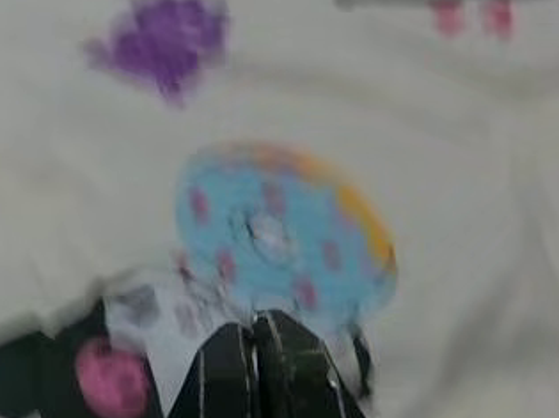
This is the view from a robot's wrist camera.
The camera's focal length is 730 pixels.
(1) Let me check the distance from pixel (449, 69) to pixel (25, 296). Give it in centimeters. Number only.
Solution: 31.0
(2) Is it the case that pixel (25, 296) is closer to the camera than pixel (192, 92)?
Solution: yes
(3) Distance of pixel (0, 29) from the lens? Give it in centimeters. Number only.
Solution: 55.1
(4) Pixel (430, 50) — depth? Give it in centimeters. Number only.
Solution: 51.7
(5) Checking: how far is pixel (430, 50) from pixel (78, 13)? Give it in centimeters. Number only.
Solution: 26.0
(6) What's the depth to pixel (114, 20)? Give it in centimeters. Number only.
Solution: 55.2
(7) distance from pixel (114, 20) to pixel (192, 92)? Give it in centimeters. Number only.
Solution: 9.9
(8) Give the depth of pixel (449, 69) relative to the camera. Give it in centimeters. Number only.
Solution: 50.6
